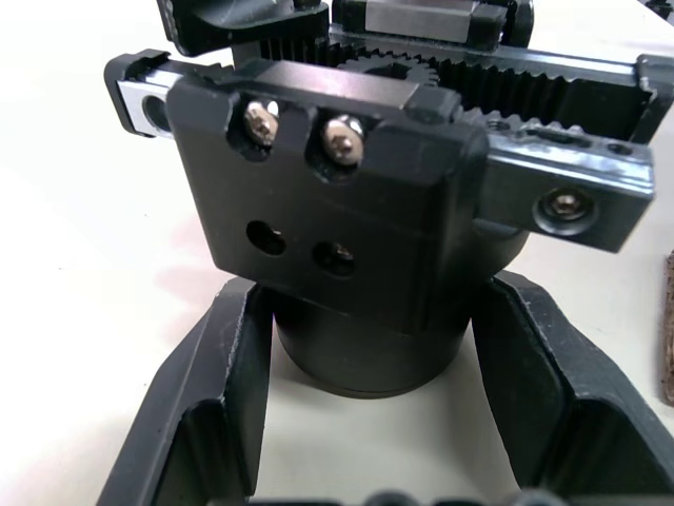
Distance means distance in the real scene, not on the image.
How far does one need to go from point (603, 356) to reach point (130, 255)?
0.118 meters

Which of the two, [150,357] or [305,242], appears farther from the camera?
[150,357]

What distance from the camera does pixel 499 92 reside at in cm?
6.4

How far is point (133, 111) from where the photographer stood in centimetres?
6.9

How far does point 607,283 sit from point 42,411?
14.1cm

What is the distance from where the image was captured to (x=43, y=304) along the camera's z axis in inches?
4.28

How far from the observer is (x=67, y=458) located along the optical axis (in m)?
0.080

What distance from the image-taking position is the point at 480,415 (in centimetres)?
8.7

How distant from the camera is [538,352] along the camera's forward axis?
62 millimetres

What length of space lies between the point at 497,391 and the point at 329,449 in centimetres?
3.5

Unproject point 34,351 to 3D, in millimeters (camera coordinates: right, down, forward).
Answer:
(-73, 24, 98)

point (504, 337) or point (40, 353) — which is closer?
point (504, 337)

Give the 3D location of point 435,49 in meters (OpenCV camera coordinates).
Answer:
(0.016, -0.033, 0.068)

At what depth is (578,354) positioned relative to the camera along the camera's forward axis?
2.39 inches

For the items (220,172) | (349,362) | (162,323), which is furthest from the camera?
(162,323)

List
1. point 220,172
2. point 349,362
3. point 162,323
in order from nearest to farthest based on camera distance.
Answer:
point 220,172 < point 349,362 < point 162,323

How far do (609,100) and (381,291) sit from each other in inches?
1.72

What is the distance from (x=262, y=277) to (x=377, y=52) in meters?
0.043

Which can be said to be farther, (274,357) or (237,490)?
(274,357)

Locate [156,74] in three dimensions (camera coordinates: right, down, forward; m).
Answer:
(-0.029, -0.029, 0.067)

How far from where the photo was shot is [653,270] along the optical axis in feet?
0.374

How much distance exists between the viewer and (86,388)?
0.299ft
